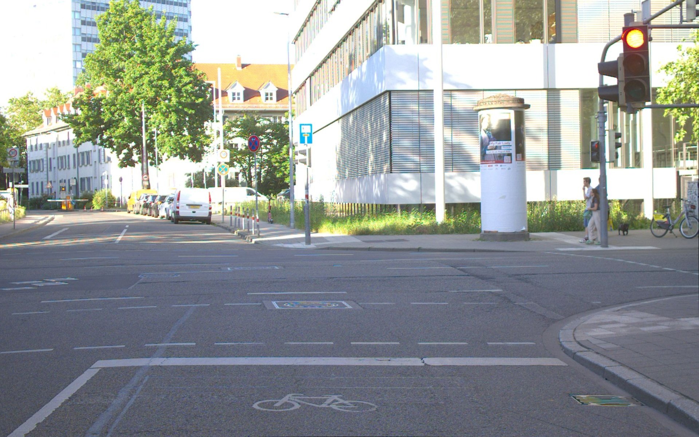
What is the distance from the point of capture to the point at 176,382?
1024cm

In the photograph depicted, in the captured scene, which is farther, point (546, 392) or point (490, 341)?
point (490, 341)

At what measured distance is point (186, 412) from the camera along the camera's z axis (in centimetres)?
880

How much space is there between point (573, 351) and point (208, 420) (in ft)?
16.8

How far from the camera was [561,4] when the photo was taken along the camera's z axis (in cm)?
5076

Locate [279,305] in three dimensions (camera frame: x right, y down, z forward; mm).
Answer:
(-908, 1214, 16733)

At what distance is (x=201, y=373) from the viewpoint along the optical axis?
35.1ft

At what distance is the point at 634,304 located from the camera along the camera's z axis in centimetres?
1705

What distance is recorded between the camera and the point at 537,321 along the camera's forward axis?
49.2 feet

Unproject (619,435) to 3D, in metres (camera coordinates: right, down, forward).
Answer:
(1.82, 1.47, 8.31)

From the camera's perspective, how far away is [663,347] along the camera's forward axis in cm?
1197

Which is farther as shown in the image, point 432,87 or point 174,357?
point 432,87

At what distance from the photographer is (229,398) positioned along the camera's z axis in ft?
30.8

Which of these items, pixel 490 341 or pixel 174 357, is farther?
pixel 490 341

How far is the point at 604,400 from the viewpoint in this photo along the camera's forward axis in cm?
972

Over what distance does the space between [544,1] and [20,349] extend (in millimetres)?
43164

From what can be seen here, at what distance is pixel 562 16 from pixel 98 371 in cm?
4105

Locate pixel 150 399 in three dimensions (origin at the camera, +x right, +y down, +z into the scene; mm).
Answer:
(-1490, 1394, 9450)

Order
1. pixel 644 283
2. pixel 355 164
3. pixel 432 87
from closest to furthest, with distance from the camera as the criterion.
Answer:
pixel 644 283 → pixel 432 87 → pixel 355 164

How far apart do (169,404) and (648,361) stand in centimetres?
448

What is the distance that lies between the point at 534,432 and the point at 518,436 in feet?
0.81

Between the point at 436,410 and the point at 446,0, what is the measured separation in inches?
1386

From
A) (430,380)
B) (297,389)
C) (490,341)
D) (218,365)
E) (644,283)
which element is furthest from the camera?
(644,283)
